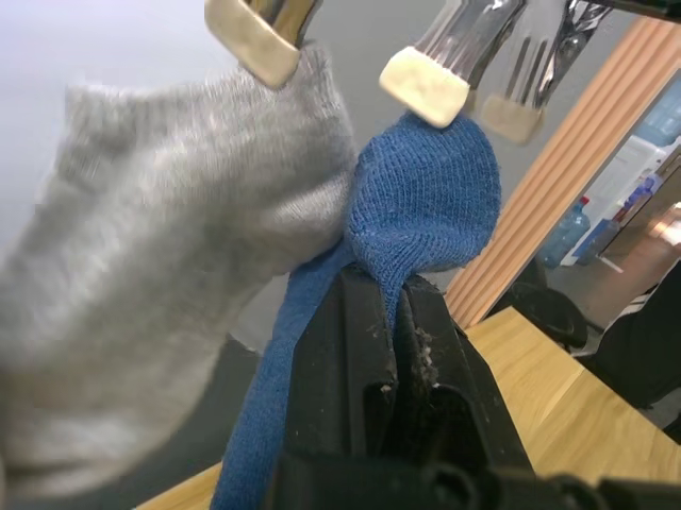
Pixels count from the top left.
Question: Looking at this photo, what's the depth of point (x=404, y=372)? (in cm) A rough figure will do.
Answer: I'd say 7cm.

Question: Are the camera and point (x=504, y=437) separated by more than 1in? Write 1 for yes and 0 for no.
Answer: 1

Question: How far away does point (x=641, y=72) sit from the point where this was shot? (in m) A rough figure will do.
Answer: About 0.47m from the camera.

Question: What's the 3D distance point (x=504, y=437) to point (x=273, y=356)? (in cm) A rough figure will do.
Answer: About 6cm.

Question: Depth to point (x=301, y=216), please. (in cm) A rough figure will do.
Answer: The camera is 11cm from point (x=301, y=216).

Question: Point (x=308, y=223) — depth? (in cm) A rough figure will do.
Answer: Looks like 11cm.

